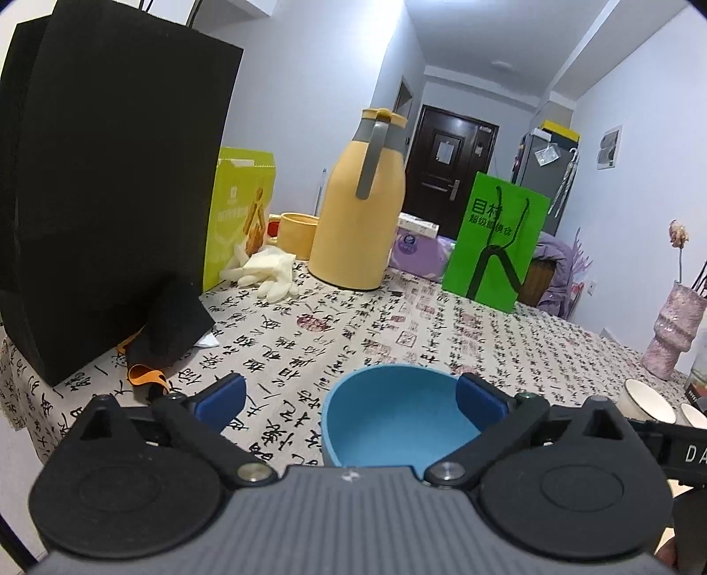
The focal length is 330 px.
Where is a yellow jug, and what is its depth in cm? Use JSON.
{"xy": [359, 212], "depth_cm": 53.8}
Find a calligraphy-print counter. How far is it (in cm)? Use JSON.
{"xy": [442, 336], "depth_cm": 51.0}
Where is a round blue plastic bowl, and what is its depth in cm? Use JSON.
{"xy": [393, 420], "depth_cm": 26.4}
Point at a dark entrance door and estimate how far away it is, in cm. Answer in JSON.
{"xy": [446, 177], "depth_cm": 475.9}
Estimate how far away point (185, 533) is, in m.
0.038
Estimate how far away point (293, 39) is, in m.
2.594
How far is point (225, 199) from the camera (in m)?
0.426
